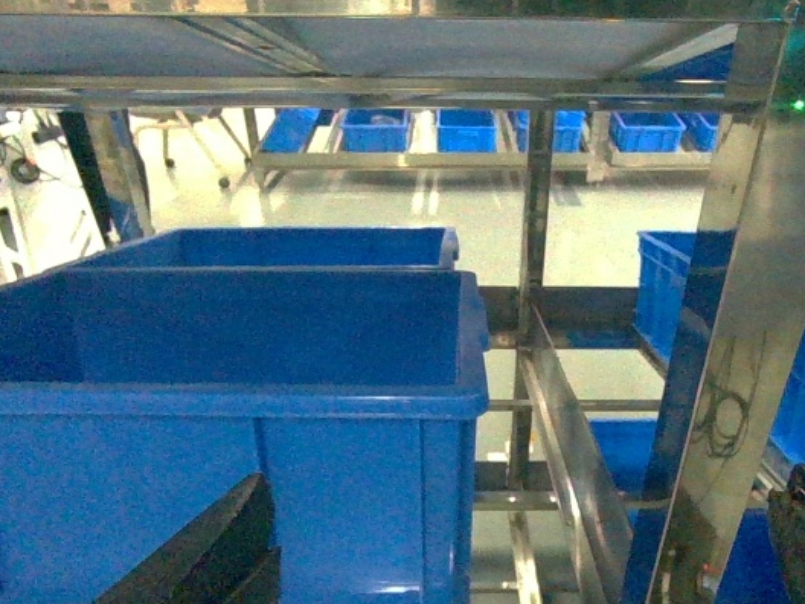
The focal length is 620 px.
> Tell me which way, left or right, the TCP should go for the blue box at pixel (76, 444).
Left
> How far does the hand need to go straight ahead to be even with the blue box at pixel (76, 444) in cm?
Approx. 22.5 cm
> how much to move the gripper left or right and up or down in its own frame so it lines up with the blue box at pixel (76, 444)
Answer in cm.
Left by 25.7 cm; down by 18.0 cm
